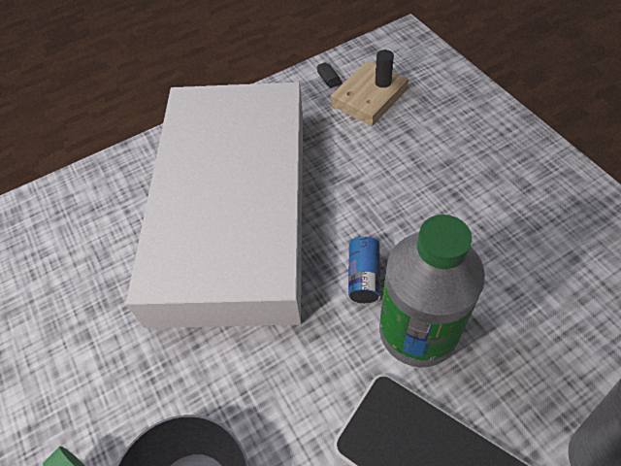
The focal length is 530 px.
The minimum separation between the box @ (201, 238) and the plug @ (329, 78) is 5 cm.
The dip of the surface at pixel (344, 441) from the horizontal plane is 0 degrees.
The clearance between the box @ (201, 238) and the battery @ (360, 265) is 4 cm.
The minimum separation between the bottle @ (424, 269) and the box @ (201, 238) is 6 cm.
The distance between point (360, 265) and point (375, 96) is 21 cm.
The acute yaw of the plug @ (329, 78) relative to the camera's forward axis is 21 degrees.
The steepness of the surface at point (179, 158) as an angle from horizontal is 0 degrees.
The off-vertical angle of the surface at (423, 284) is 34 degrees.
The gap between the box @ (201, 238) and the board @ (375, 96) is 3 cm.
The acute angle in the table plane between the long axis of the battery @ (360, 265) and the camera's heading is 8 degrees.
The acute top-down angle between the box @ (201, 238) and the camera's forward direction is 5 degrees.
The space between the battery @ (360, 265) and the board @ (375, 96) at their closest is 15 cm.
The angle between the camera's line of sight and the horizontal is 57 degrees.
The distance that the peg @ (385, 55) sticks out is 3 cm.
